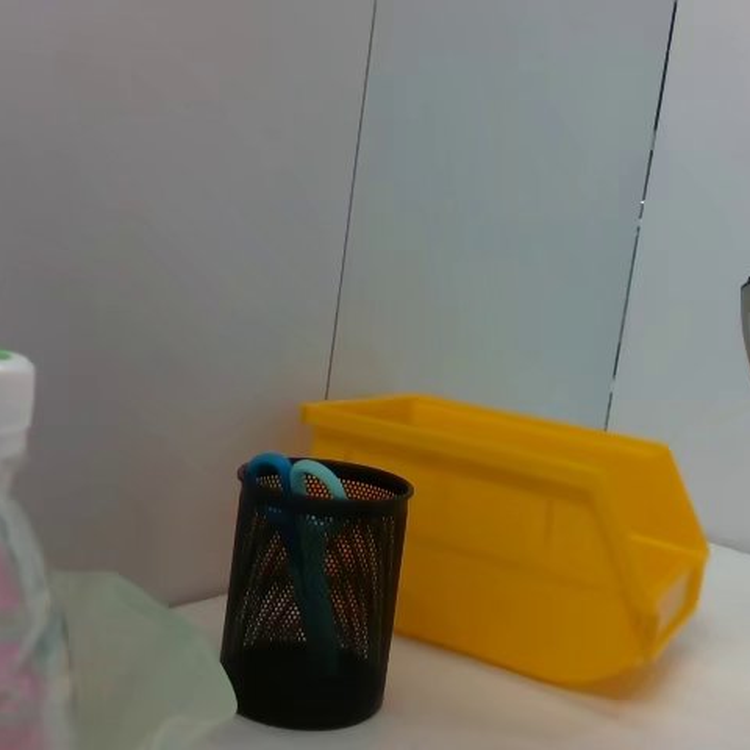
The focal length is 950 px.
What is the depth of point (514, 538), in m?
0.498
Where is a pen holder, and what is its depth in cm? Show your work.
Location: (316, 561)
Edge pixels: (230, 587), (394, 602)
Span in the image = sqrt((394 - 230)^2 + (602 - 587)^2) = 165 px
Actual span: about 7.5 cm
Depth = focal length * actual span / span in the image = 950 * 7.5 / 165 = 43.2 cm
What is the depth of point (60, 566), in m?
0.483
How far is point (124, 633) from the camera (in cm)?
38.7
